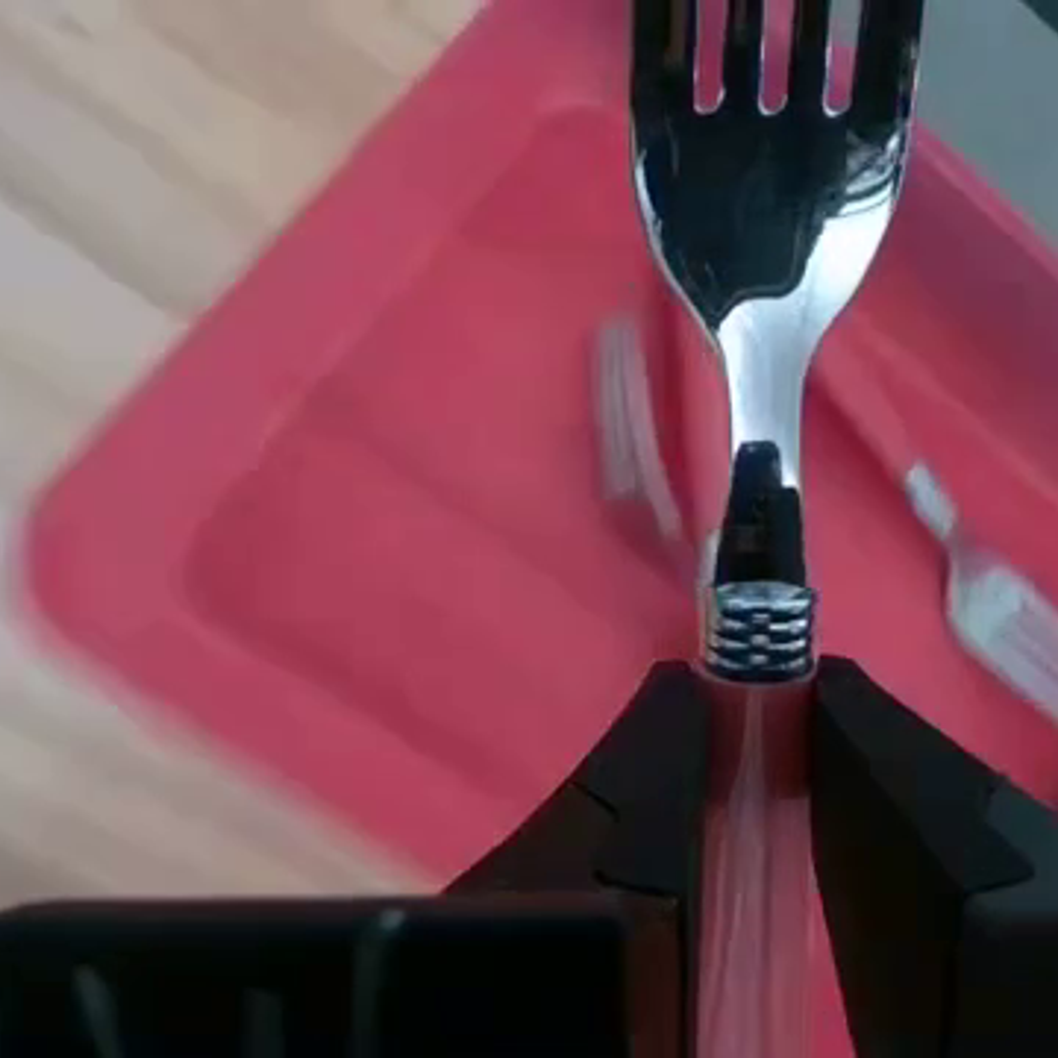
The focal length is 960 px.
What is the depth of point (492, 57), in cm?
20.7
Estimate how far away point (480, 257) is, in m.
0.244
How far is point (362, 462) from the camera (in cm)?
23.2
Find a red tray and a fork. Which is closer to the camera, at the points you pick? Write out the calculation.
Red tray: pixel (333, 556), depth ≈ 22.9 cm
Fork: pixel (771, 186), depth ≈ 10.9 cm
Depths: 10.9 < 22.9
Closer to the camera: fork
